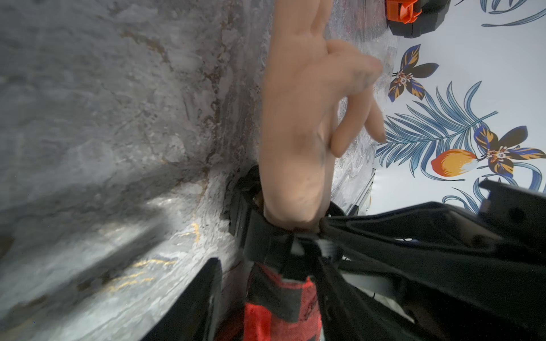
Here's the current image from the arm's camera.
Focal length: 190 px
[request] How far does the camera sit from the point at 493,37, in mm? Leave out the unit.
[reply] 420
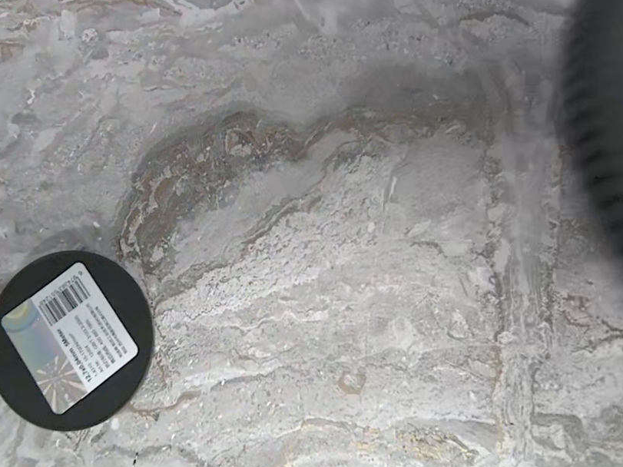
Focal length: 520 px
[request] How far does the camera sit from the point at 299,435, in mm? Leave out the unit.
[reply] 261
